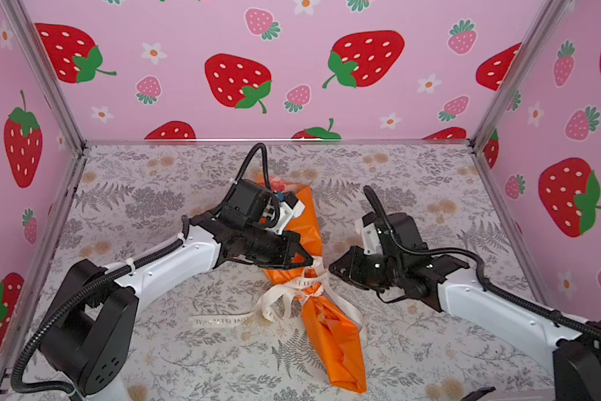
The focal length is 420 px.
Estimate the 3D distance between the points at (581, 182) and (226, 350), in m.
0.813
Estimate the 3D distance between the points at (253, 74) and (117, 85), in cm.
36.4
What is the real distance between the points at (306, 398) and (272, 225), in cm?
34.5
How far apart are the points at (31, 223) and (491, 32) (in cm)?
121.7
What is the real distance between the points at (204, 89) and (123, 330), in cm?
78.2
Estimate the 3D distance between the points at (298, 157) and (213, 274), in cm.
43.5
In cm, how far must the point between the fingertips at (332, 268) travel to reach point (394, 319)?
18.3
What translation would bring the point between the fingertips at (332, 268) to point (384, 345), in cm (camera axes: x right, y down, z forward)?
10.7, 15.6, -0.9
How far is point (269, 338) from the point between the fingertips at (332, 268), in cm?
19.5
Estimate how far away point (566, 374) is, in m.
0.439
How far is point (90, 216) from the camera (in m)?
1.076
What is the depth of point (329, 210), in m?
1.091
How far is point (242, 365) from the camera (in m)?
0.846
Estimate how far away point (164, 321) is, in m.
0.903
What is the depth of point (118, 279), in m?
0.489
